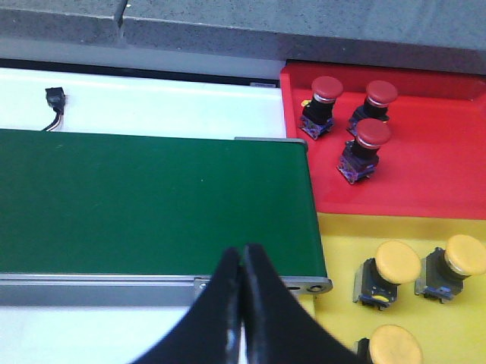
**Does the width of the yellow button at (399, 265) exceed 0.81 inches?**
Yes.

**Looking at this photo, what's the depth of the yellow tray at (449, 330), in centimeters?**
The camera is 35.6 centimeters from the yellow tray at (449, 330).

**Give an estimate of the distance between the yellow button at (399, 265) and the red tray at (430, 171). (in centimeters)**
Looks like 21.6 centimeters.

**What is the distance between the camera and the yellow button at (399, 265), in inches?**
Roughly 12.1 inches.

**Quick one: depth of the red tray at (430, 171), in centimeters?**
It's 47.7 centimeters away.

